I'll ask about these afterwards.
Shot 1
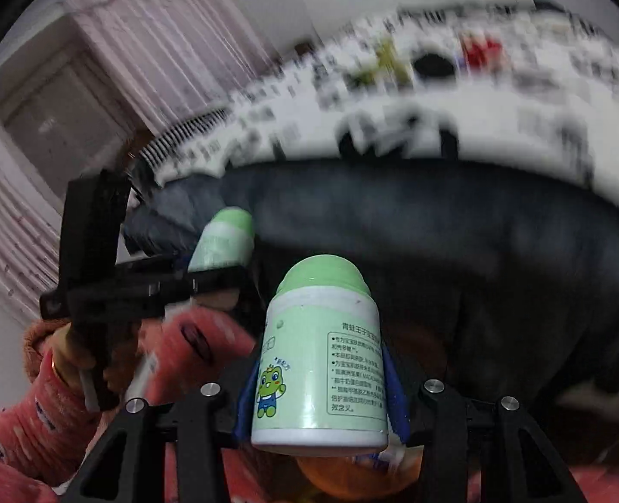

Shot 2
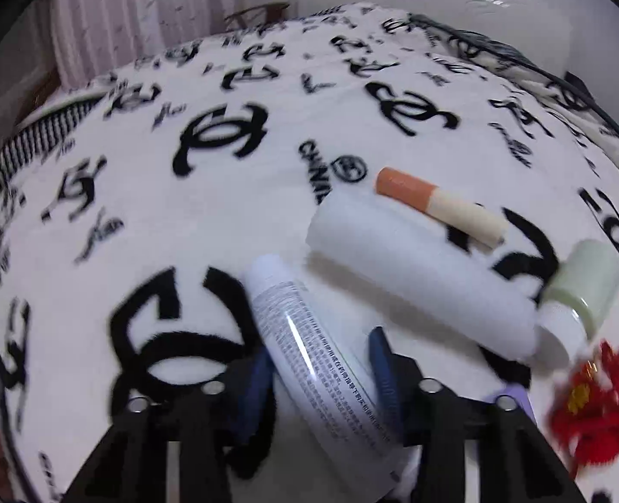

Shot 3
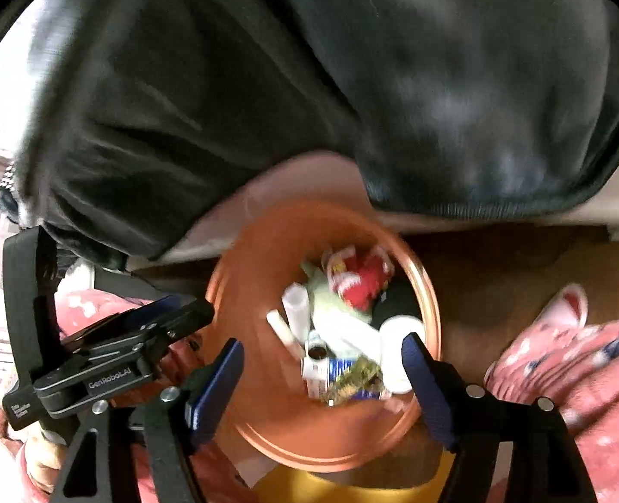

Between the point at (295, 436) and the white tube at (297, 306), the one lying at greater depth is the white tube at (297, 306).
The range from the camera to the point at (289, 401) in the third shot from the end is 6.9 centimetres.
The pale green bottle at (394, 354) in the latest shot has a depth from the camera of 22.8 centimetres.
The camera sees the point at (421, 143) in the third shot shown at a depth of 8.0 centimetres.
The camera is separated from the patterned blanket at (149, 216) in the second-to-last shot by 15.6 centimetres.
